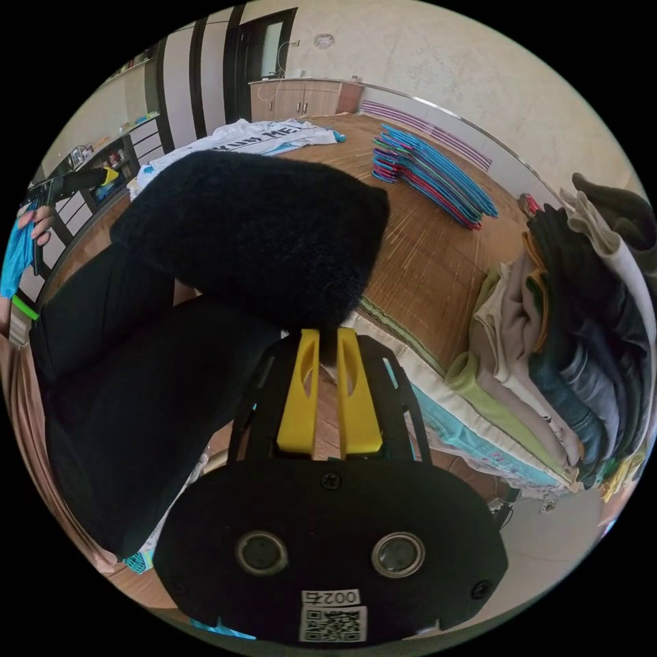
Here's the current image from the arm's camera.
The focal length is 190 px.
Is the camera more than 44cm away from the spot at column 393, row 307?

no

Does the spot at column 462, row 395 appear deeper in the image than the spot at column 426, row 271?

no

At what distance from the camera does the spot at column 378, row 170 appear? Roughly is fine. Reply in plain English.

39cm, roughly.

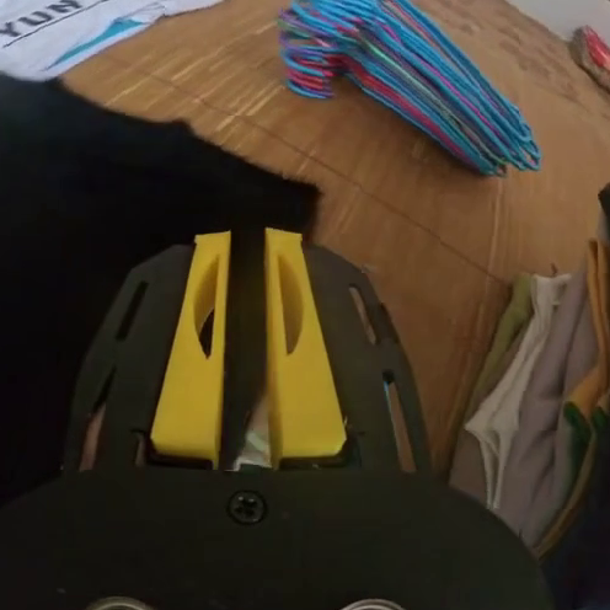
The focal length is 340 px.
Is the camera more than 60cm away from the spot at column 449, row 356?

no

At what distance from the camera does the spot at column 229, row 127 appear? Roughly is fine. Reply in plain English.

35cm, roughly.

